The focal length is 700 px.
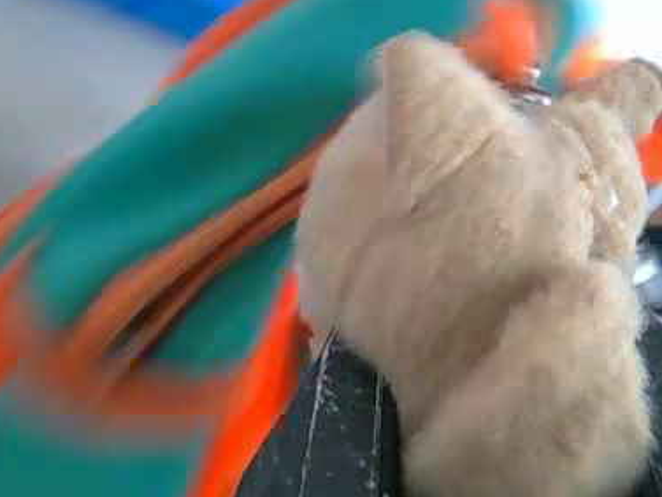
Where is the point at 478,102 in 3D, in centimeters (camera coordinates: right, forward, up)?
(1.5, 7.2, 1.5)

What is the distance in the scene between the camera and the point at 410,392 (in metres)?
0.066

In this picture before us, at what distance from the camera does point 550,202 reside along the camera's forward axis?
65mm

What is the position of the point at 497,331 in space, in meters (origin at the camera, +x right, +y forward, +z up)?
(0.015, 0.062, -0.008)

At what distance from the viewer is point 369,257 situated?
71 mm

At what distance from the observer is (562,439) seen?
2.18 inches

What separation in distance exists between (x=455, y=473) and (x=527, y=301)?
0.017 meters

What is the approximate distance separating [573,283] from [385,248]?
0.019 metres

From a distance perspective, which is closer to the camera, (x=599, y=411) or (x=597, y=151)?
(x=599, y=411)

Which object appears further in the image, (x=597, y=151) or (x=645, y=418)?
(x=597, y=151)

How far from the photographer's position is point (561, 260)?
0.203 ft

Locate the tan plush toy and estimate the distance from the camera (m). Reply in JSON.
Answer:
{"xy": [489, 380], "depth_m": 0.059}

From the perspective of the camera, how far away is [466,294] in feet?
0.207

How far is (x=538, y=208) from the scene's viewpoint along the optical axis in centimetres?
6.4

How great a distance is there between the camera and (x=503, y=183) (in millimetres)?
66
